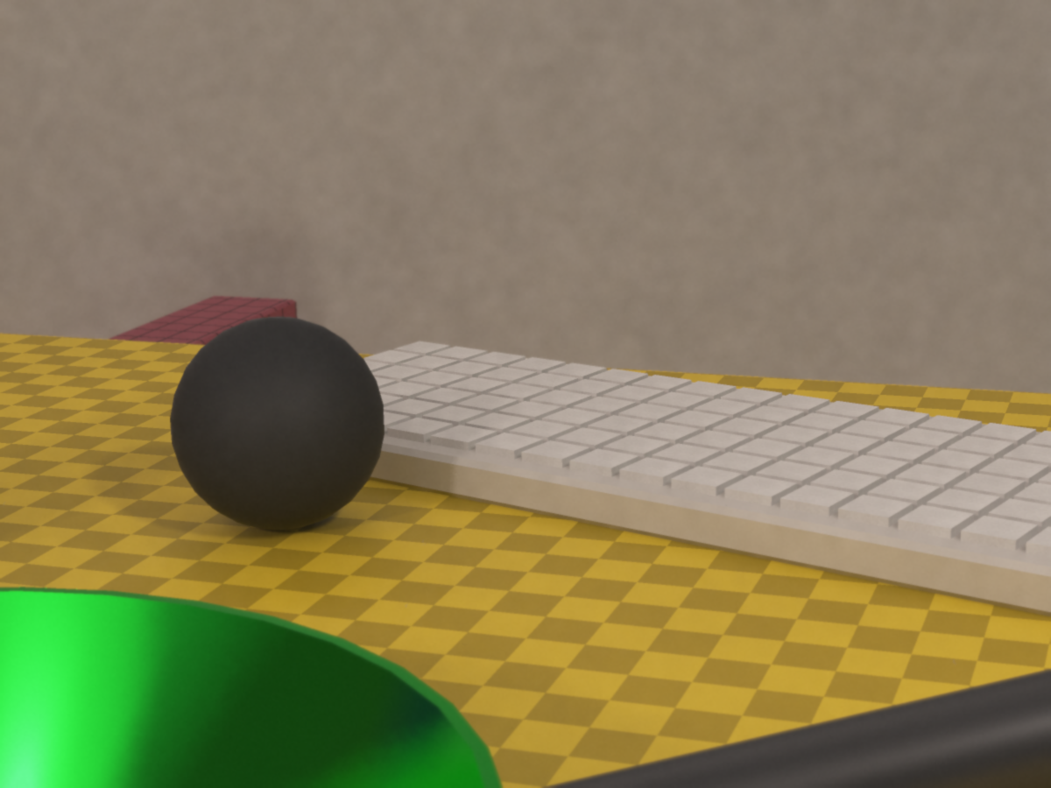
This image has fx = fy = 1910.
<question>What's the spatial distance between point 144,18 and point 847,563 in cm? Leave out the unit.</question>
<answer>222.5</answer>
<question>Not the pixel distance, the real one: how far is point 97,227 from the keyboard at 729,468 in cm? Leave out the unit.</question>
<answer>219.9</answer>
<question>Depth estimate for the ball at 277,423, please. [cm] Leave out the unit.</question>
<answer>56.6</answer>
